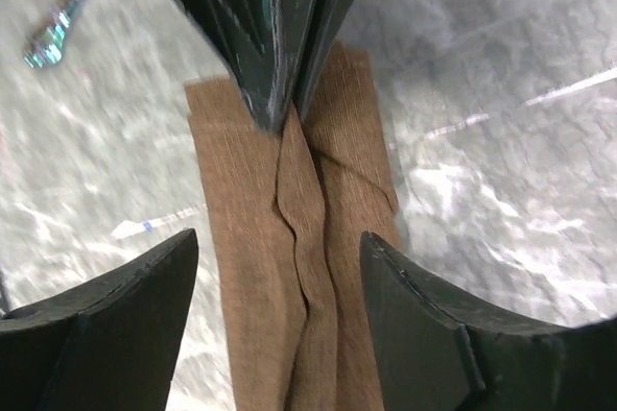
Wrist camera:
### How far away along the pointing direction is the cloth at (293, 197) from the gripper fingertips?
I'd say 1.1 in.

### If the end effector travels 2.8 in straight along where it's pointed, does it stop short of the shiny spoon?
yes

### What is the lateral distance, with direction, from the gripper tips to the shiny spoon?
5.8 in to the left or so.

